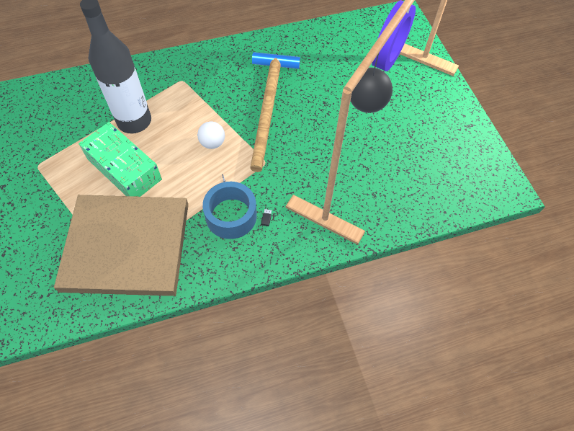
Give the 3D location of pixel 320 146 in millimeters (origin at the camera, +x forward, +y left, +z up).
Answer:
(1082, -72, 147)

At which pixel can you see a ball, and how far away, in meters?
[372,91], 0.772 meters

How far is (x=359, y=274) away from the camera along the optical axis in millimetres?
1730

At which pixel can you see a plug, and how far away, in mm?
(266, 218), 988 mm

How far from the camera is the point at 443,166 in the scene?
1063 millimetres

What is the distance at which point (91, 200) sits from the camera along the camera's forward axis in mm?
979

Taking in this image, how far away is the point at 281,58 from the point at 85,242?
593 mm

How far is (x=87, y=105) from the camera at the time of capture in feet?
3.690

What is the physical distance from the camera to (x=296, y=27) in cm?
125.5

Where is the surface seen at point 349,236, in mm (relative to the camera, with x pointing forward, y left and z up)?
(967, -120, -41)

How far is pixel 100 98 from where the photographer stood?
3.724 ft

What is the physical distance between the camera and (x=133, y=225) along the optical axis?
3.132 ft

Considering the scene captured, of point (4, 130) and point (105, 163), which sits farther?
point (4, 130)

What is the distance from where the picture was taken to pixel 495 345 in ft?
5.323

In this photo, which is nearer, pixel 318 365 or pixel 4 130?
pixel 4 130

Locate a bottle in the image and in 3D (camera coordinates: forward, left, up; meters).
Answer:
(115, 73), at (0.936, 0.317, 0.263)

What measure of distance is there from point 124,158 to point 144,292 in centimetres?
27.0

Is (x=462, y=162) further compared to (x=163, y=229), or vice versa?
(x=462, y=162)

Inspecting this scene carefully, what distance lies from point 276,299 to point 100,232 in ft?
2.750

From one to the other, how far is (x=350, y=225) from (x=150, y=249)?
38.0cm
